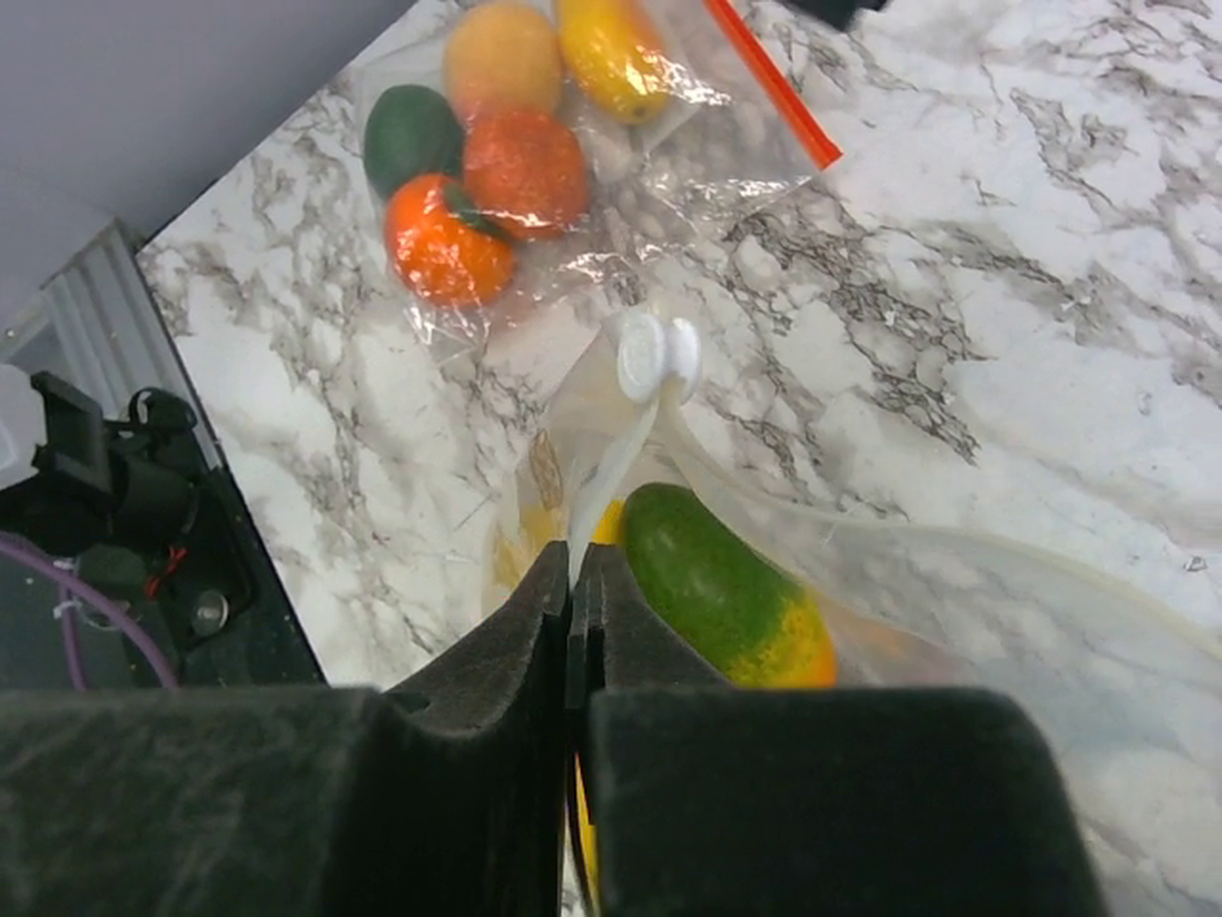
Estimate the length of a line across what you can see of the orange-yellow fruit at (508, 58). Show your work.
Actual span ~ 7.8 cm
Edge pixels: (444, 64), (560, 54)
Span in the image = sqrt((560 - 444)**2 + (64 - 54)**2) = 116 px
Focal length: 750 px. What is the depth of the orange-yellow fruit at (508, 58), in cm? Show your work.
Depth = focal length * actual span / span in the image = 750 * 7.8 / 116 = 50.4 cm
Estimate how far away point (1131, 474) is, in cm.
35.6
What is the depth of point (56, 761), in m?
0.032
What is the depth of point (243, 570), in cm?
50.0
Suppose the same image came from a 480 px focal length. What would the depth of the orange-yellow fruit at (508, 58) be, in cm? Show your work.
Depth = focal length * actual span / span in the image = 480 * 7.8 / 116 = 32.3 cm
